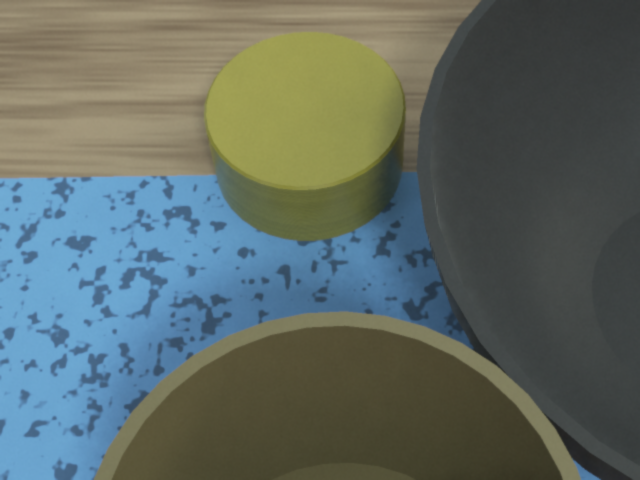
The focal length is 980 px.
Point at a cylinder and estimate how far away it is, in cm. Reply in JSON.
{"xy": [306, 135], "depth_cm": 27.5}
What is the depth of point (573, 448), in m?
0.192
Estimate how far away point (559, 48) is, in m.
0.273
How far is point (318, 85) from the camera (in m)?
0.285
